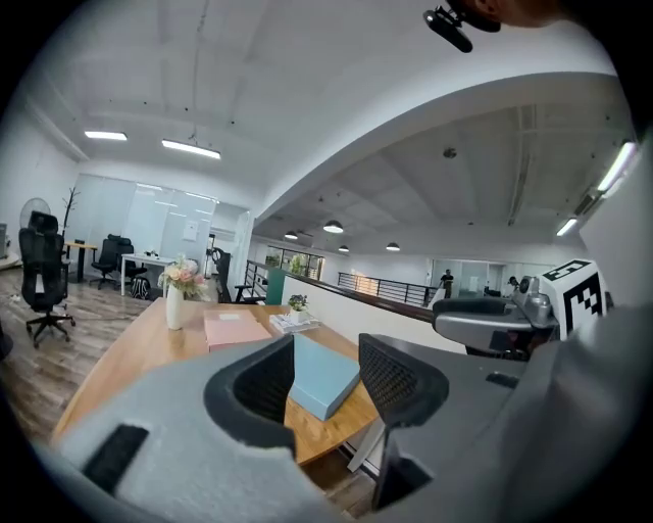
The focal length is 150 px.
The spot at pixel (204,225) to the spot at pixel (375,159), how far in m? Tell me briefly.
That's roughly 4.26 m.
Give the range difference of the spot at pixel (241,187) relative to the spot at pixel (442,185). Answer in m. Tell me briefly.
0.55 m farther.
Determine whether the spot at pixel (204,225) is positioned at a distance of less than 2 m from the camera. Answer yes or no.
No
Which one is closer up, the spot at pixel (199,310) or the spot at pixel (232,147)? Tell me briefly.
The spot at pixel (199,310) is in front.
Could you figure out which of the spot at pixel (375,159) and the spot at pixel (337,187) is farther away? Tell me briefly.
The spot at pixel (337,187) sits farther back.
